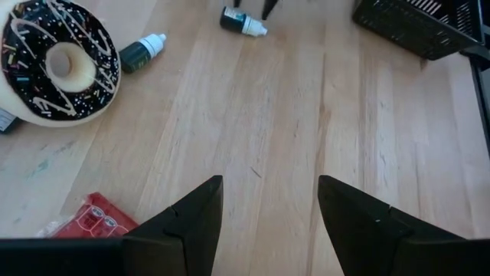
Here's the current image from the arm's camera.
If this photo were mirrored horizontally, which would appear on the left, the chocolate-iced doughnut or the small dropper bottle located at (136, 54)?
A. the small dropper bottle B. the chocolate-iced doughnut
-> A. the small dropper bottle
If the goal is to get the chocolate-iced doughnut farther from the photo's vertical midline, should I tap its right or left side?
A. right B. left
-> A. right
I want to add a text label beside the small dropper bottle located at (136, 54) on its side away from the gripper. Should it go to the left or right of the small dropper bottle located at (136, 54)?
A. left B. right
-> A. left
Should the camera swing right or left to carry the red packet located at (99, 221) away from the centre of the view?
A. left B. right
-> B. right
